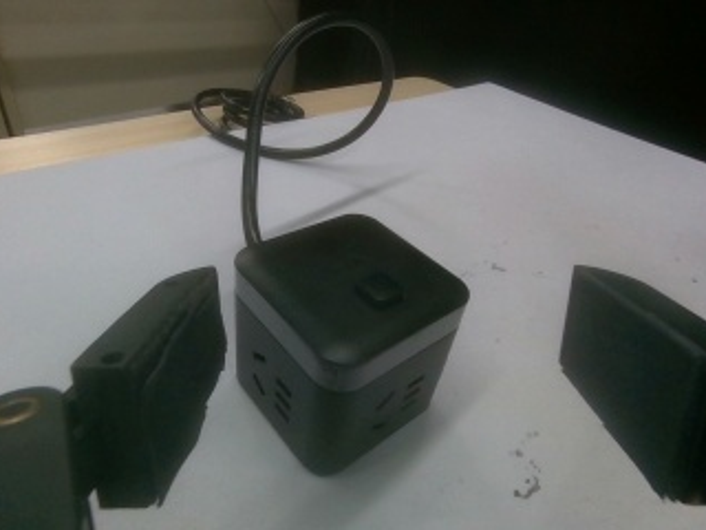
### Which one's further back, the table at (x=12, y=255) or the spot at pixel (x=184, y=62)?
spot at pixel (x=184, y=62)

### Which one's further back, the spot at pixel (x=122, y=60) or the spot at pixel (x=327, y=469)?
spot at pixel (x=122, y=60)

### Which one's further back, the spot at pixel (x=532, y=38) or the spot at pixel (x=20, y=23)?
spot at pixel (x=20, y=23)

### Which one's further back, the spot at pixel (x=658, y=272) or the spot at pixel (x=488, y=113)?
spot at pixel (x=488, y=113)

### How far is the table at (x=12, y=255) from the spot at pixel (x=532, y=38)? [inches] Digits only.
29

